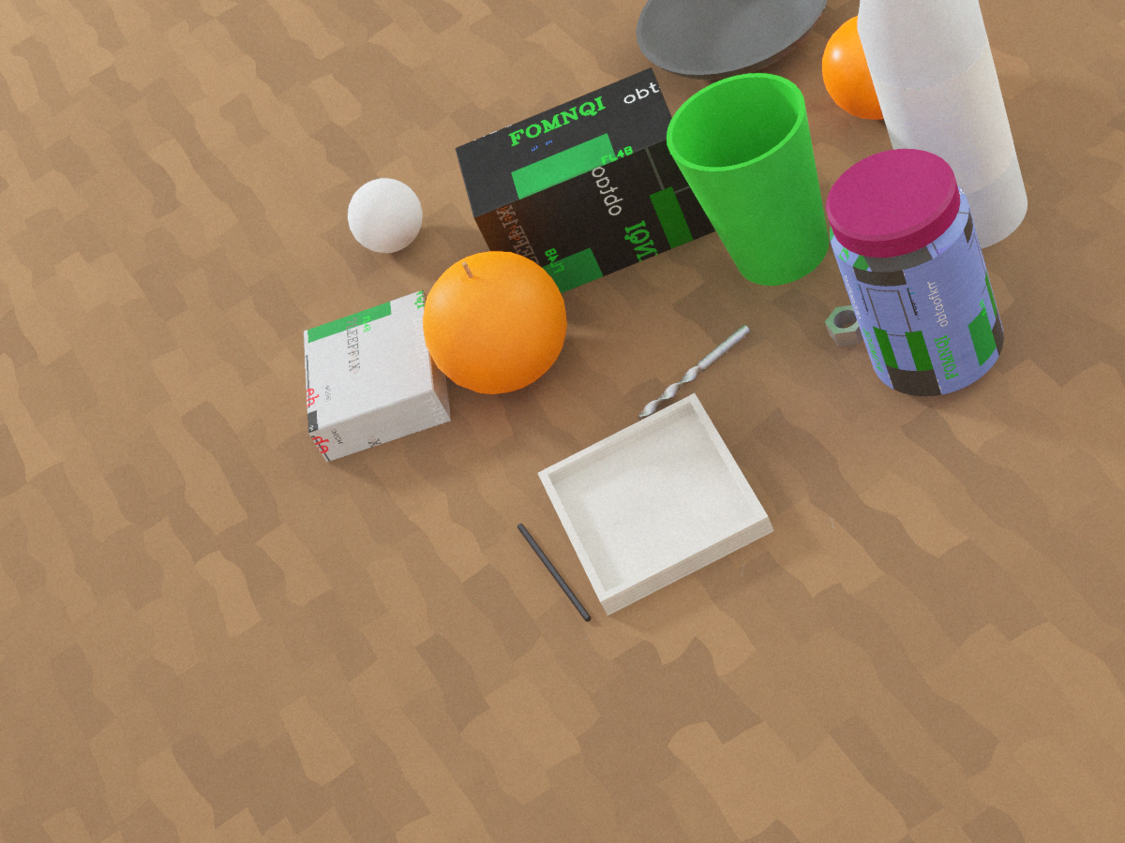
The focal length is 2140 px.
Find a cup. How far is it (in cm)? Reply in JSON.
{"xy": [762, 190], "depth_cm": 110.4}
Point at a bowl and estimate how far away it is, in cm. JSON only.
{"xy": [723, 34], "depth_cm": 132.2}
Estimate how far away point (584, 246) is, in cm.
119.9
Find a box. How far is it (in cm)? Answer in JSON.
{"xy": [372, 378], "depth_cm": 118.4}
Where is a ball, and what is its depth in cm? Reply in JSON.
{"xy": [384, 215], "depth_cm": 126.2}
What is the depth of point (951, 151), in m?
1.083
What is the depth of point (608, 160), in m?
1.162
